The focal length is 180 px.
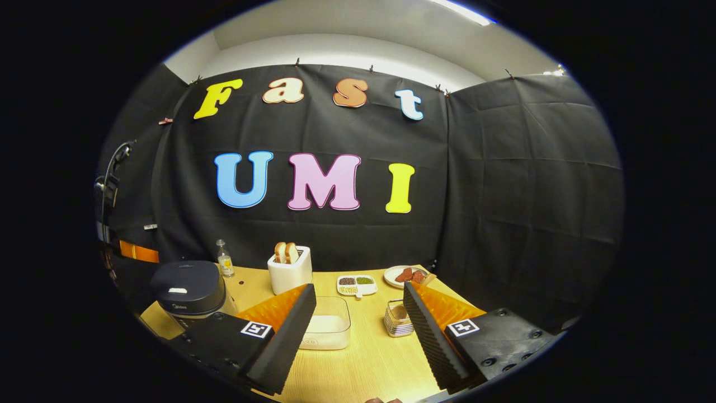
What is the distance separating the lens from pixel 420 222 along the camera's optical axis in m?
1.048

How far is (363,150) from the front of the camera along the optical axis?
3.029 ft

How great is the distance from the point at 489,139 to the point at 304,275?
50.56 inches

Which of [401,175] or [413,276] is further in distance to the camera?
[401,175]

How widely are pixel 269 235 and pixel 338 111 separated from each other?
83.7cm

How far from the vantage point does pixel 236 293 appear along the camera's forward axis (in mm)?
489

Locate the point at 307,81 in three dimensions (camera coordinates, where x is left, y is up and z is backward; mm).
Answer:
(305, 837, -780)

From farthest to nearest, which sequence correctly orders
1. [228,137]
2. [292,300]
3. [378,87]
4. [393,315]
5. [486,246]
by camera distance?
[378,87], [486,246], [228,137], [393,315], [292,300]

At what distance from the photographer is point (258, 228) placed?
78.5 centimetres

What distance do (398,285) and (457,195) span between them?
0.760 metres

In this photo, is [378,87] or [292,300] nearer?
[292,300]

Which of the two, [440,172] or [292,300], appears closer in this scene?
[292,300]

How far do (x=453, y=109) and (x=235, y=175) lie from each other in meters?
1.527

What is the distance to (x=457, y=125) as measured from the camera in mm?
1029

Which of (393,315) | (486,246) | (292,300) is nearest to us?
(292,300)

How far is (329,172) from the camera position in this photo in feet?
2.836

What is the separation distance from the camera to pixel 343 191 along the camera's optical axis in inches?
35.10

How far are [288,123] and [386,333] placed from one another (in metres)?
1.066

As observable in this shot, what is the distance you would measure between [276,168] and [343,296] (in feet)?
2.331

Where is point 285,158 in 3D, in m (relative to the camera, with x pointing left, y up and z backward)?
(0.361, 0.262, -0.796)

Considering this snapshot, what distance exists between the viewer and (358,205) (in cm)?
92.3

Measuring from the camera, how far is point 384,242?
3.214ft

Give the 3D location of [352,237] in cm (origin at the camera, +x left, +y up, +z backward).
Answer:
(3.8, -18.7, -92.2)
